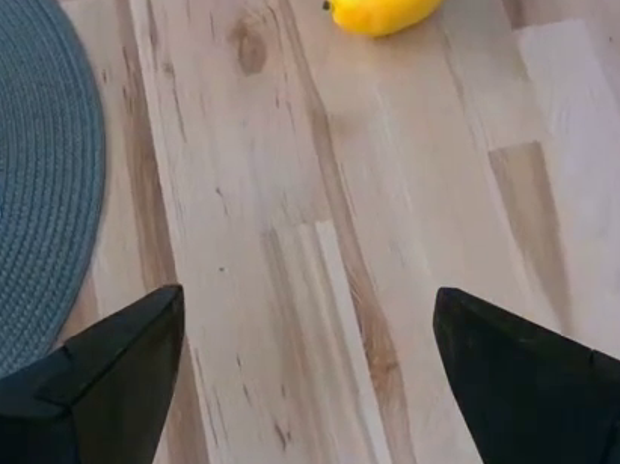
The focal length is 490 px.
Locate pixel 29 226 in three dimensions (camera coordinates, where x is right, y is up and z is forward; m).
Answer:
(-0.151, 0.003, 0.251)

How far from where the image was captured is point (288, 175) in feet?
0.877

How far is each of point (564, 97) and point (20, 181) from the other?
12.17 inches

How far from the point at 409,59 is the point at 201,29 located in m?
0.123

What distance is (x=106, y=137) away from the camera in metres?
0.265

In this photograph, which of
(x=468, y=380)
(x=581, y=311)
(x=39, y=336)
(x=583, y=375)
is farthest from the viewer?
(x=581, y=311)

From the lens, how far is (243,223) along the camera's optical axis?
261 millimetres

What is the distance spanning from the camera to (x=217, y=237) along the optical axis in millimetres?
258

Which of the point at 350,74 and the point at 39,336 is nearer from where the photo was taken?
the point at 39,336

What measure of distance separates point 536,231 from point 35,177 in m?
0.274

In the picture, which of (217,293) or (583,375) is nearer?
(583,375)

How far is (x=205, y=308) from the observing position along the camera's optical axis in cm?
25.1

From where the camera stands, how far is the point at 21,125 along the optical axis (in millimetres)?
262

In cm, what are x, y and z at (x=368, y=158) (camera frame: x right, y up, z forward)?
(3.2, 4.0, 27.2)

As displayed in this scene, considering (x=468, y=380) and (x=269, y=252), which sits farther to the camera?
(x=269, y=252)

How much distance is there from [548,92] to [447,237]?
0.106 meters

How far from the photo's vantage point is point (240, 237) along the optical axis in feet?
0.850

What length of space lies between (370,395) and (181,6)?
243mm

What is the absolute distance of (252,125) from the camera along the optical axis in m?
0.272

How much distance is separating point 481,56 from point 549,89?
0.140 feet

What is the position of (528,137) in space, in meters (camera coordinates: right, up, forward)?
(0.121, 0.053, 0.280)

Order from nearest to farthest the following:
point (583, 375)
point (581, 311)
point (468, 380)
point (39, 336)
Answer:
point (583, 375)
point (468, 380)
point (39, 336)
point (581, 311)

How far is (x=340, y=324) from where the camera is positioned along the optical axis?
0.833 ft
